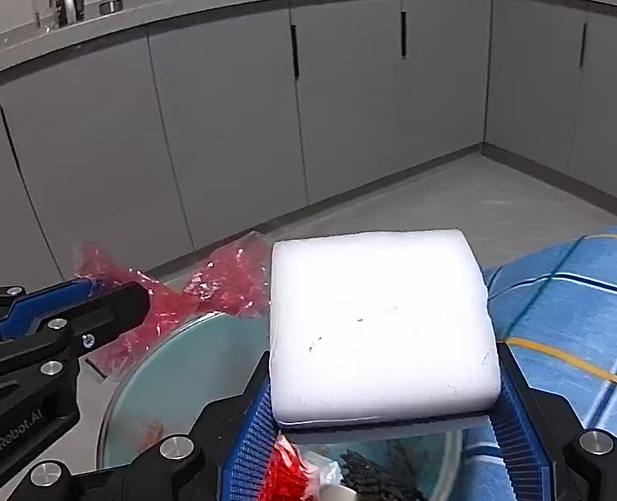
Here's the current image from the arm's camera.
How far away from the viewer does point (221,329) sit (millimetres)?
Its depth is about 340 millimetres.
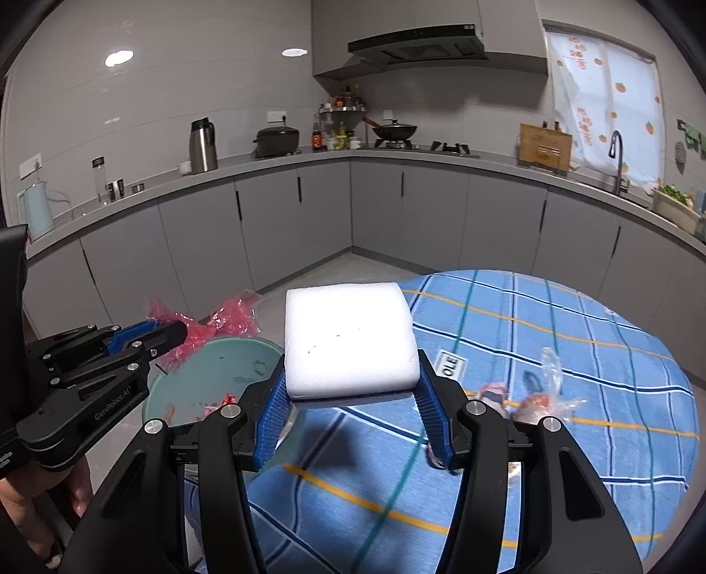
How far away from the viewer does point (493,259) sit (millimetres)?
Its depth is about 1339 millimetres.
